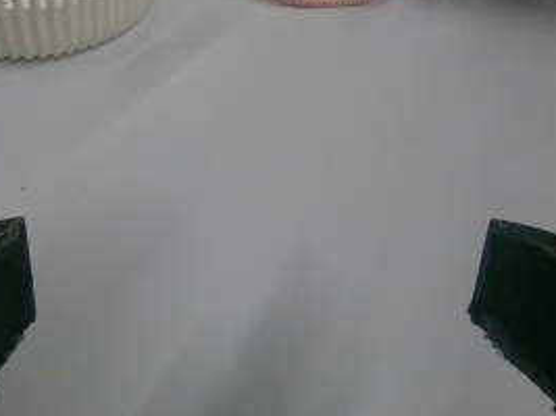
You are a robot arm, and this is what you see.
Input: i need the depth for the spot at pixel (148, 410)
Use m.
Output: 0.140 m
Input: please estimate depth for the spot at pixel (69, 148)
Use m.
Output: 0.197 m
Input: The spot at pixel (73, 390) or the spot at pixel (157, 300), farther from camera?
Output: the spot at pixel (157, 300)
Input: How far is the spot at pixel (88, 283) from where the picture was taken? Use m.
Output: 0.160 m
Input: Give me the range from the camera to the spot at pixel (467, 244). Use m.
Output: 0.220 m
